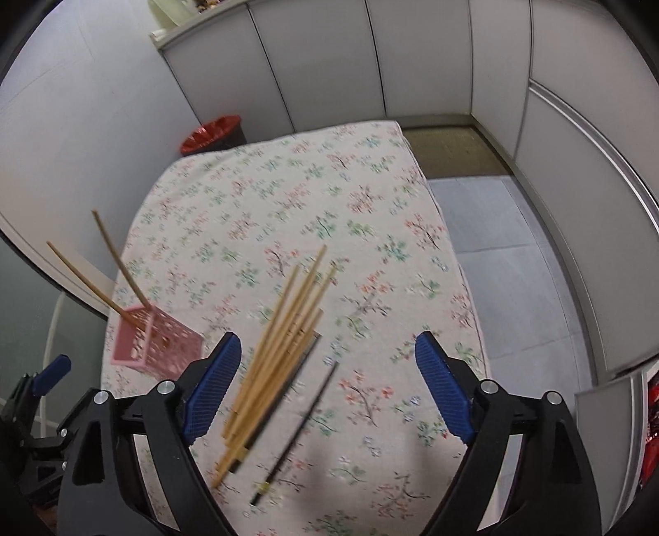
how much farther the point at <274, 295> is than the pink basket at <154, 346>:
11 cm.
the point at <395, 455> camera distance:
19 cm.
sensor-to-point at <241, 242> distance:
39 cm.
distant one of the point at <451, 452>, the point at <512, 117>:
The point at <512, 117>.
